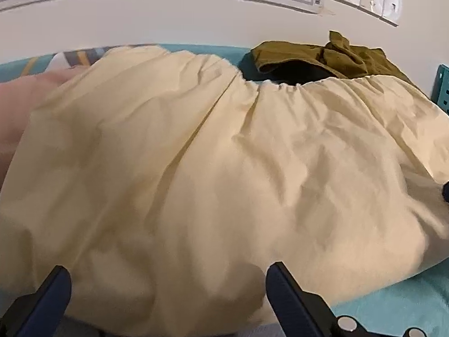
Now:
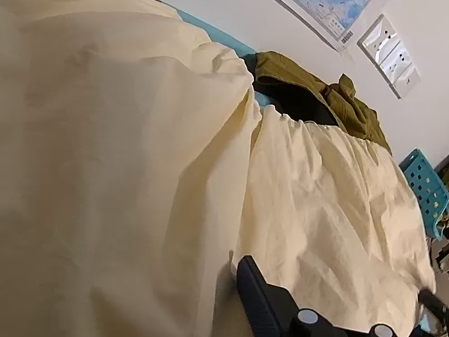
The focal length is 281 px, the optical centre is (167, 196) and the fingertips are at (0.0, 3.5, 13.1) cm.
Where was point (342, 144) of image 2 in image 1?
[339, 88]
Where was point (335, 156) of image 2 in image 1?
[336, 99]
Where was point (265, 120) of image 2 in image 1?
[260, 94]
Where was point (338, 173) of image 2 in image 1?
[344, 111]
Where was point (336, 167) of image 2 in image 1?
[341, 107]
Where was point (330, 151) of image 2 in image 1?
[330, 97]
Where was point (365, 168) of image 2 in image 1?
[369, 100]
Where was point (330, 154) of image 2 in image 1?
[331, 100]
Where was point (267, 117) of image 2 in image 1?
[262, 92]
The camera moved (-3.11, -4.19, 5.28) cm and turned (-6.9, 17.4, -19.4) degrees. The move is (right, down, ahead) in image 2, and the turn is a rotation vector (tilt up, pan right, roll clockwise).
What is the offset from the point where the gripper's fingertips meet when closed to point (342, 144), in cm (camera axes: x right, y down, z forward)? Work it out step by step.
Match in image 1: (339, 88)
Lens distortion: too large to triangulate
Estimated depth ≈ 22.4 cm
Right of the camera ≈ 16.5 cm
Down from the camera ≈ -4.9 cm
From the fingertips = (right, down, depth) − fingertips = (16.5, -4.9, 22.4) − (0.0, 3.5, 13.1) = (16.5, -8.4, 9.3) cm
Between the fingers? no
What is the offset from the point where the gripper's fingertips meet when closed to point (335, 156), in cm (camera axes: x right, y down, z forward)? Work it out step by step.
Match in image 1: (336, 99)
Lens distortion: too large to triangulate
Estimated depth ≈ 21.0 cm
Right of the camera ≈ 14.6 cm
Down from the camera ≈ -3.5 cm
From the fingertips = (right, down, depth) − fingertips = (14.6, -3.5, 21.0) − (0.0, 3.5, 13.1) = (14.6, -7.0, 7.9) cm
Between the fingers? no
